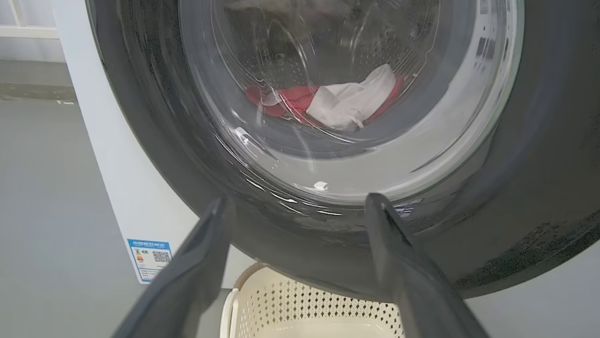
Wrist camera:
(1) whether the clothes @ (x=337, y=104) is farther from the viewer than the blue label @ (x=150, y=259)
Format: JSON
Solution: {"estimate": false}
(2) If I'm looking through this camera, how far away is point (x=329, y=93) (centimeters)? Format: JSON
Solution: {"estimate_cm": 45.4}
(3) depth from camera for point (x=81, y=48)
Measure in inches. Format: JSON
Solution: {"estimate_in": 13.6}
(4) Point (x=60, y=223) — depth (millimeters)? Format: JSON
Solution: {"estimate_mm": 721}
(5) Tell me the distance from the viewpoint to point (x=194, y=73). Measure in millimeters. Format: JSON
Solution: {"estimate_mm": 374}
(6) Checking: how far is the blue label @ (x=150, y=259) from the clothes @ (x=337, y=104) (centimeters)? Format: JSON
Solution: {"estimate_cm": 39.3}
